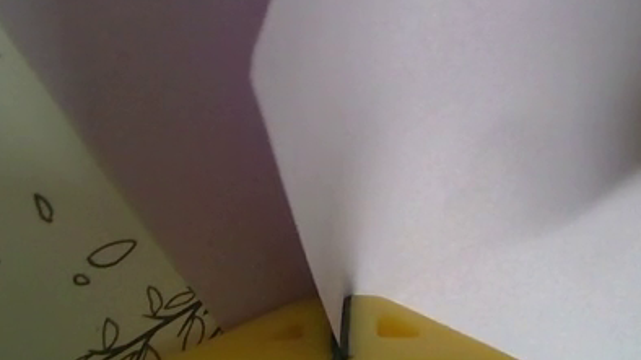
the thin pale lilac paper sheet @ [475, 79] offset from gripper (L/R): Right by 2.1 centimetres.
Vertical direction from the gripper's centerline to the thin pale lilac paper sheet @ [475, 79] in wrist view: Up.
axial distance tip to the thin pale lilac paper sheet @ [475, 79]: 1.9 centimetres.
